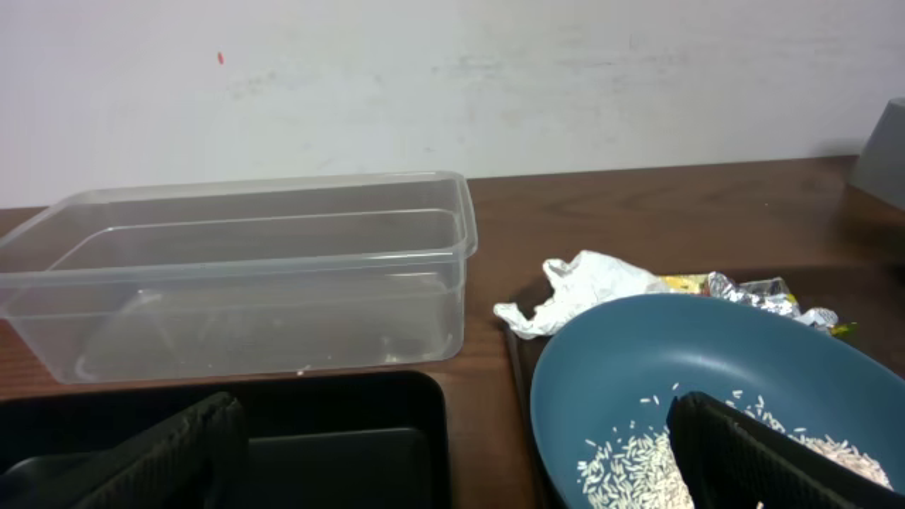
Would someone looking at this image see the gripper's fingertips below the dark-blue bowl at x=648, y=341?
Yes
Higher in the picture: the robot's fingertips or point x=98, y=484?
The robot's fingertips
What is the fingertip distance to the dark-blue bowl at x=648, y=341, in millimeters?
About 252 mm
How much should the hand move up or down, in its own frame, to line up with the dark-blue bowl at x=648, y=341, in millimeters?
116 mm down
